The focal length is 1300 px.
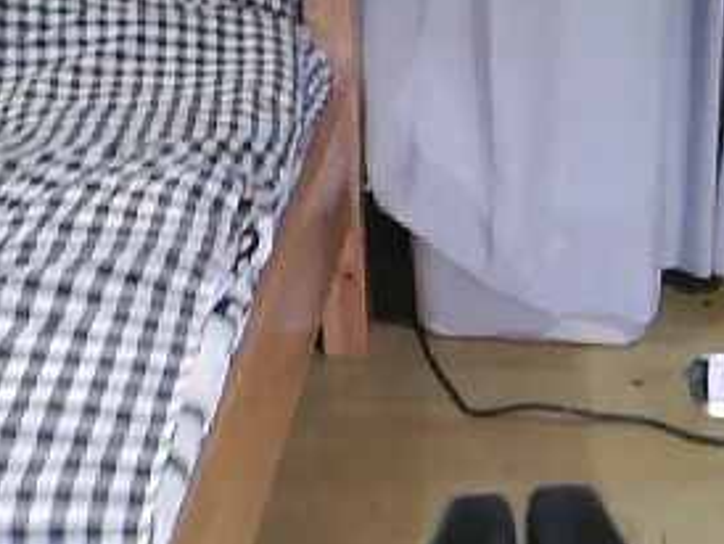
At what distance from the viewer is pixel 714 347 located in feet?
6.014

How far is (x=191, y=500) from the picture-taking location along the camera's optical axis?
93.5 centimetres

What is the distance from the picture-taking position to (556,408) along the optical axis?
5.661 feet

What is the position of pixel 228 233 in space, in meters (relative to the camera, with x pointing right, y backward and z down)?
(-0.102, -1.032, -0.030)

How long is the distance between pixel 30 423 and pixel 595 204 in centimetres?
106.6

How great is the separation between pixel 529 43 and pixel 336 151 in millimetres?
295

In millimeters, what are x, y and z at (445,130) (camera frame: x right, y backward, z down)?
(108, -1693, -183)

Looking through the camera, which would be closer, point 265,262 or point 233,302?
point 233,302

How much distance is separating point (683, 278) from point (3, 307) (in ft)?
4.378

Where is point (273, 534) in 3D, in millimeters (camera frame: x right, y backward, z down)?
(-99, -1533, 303)

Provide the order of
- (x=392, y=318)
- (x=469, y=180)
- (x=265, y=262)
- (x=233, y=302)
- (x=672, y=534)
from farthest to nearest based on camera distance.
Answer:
1. (x=392, y=318)
2. (x=469, y=180)
3. (x=672, y=534)
4. (x=265, y=262)
5. (x=233, y=302)

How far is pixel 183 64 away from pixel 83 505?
68.9 centimetres

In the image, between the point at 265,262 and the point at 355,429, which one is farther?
the point at 355,429

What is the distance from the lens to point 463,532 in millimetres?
109

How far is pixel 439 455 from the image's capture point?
5.397 ft

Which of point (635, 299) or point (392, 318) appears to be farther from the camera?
point (392, 318)

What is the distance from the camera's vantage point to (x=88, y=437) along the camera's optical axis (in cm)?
80.7

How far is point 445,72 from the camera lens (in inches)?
66.29

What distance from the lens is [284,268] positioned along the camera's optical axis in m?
1.248

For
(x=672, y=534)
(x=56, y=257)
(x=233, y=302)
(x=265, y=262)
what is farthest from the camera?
(x=672, y=534)

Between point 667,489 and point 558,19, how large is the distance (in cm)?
60.6

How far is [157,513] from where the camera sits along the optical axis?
2.644 feet

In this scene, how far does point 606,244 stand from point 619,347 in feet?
0.582
